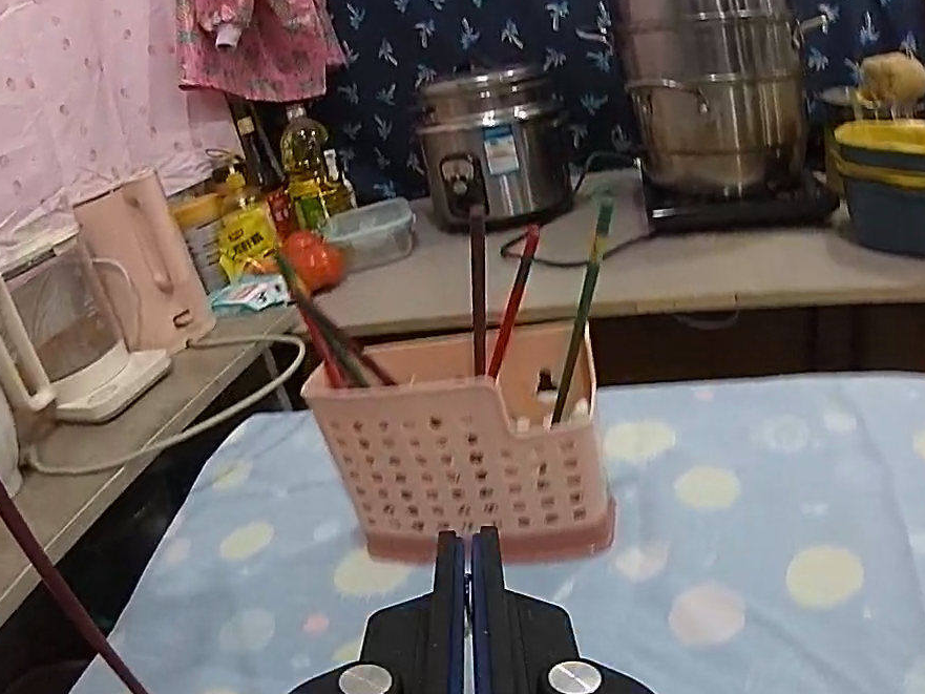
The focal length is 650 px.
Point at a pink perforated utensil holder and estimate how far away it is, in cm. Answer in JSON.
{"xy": [432, 456], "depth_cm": 41.3}
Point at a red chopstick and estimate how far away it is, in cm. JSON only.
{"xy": [502, 337], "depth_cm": 42.2}
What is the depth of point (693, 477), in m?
0.470
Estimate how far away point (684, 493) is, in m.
0.455
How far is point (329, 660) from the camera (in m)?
0.395
